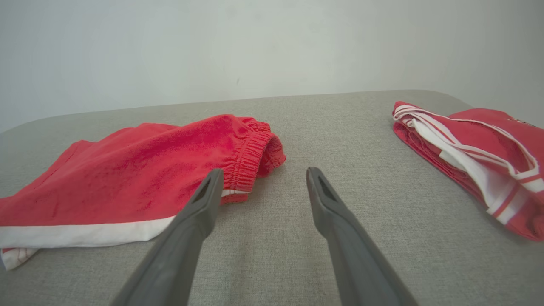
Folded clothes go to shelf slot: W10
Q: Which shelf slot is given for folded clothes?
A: The slot given is W10.
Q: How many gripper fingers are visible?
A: Two fingers.
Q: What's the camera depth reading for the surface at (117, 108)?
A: About 0.656 metres
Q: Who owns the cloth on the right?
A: Can't tell from the photo.
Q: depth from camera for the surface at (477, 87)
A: About 0.573 metres
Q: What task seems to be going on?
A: A gripper seems to be handling or folding clothes on a flat surface.
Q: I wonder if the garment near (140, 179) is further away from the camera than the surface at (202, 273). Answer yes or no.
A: Yes
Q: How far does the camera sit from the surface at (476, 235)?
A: About 0.161 metres
